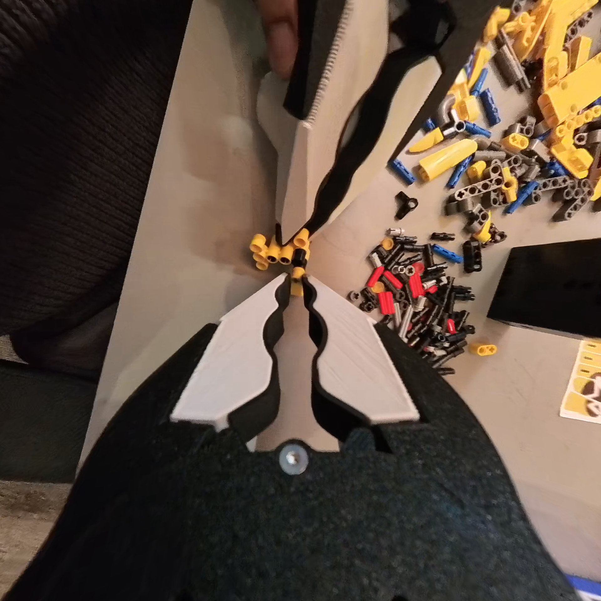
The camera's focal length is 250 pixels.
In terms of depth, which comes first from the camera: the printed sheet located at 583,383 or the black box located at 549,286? The black box.
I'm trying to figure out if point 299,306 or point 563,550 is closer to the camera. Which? Point 299,306.
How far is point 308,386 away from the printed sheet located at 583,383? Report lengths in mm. Around 239 millimeters.
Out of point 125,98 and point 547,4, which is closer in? Point 125,98.
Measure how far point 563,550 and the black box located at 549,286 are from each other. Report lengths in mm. Around 262 millimeters.
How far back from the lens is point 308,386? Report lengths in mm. Around 177 millimeters.
